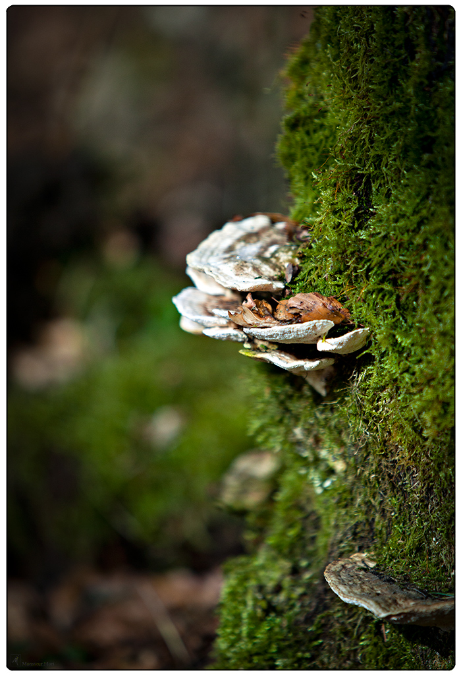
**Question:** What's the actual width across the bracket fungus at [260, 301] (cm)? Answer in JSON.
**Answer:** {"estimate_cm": 12.5}

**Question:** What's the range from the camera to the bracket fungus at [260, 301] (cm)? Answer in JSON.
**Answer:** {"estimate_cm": 32.2}

